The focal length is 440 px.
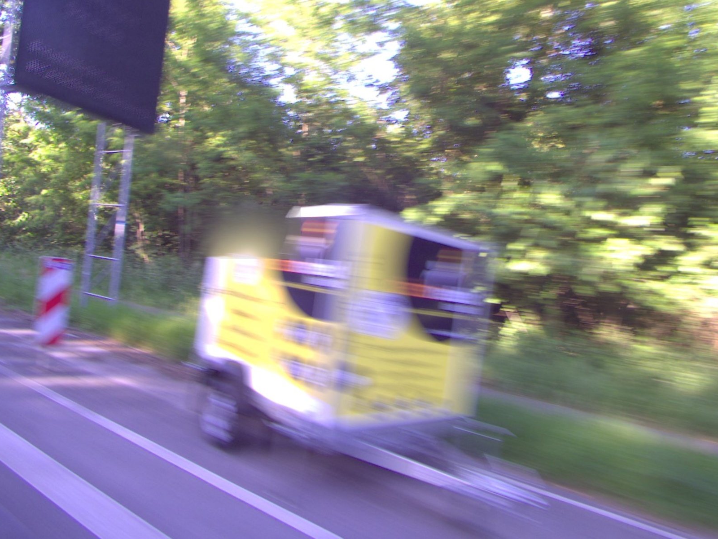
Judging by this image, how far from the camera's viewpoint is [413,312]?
329cm

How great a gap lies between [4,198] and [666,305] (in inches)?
1318

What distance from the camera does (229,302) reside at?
4.22m

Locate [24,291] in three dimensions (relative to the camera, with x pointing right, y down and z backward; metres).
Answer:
(-7.56, 0.49, -10.05)

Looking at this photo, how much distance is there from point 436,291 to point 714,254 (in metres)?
7.75

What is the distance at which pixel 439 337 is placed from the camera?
346cm

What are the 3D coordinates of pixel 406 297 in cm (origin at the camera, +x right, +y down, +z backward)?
(35, 20, -324)

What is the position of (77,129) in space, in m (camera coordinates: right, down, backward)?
(-9.50, -4.53, -15.15)

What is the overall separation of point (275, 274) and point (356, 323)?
0.90 meters

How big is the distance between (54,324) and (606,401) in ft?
26.0

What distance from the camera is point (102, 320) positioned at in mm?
7867

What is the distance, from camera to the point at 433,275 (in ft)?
11.2

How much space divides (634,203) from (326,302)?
7.56 meters

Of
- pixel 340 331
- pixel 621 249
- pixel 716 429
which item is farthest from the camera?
pixel 621 249

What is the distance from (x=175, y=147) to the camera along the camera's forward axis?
536 inches

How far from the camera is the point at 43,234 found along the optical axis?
2406 centimetres

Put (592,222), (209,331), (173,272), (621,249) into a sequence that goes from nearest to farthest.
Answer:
(209,331) < (621,249) < (592,222) < (173,272)

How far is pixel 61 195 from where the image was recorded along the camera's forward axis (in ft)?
67.7

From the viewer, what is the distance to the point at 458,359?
12.1 feet

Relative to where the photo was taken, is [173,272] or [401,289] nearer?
[401,289]

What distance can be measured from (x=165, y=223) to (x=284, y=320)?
55.8ft

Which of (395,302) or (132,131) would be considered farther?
(132,131)
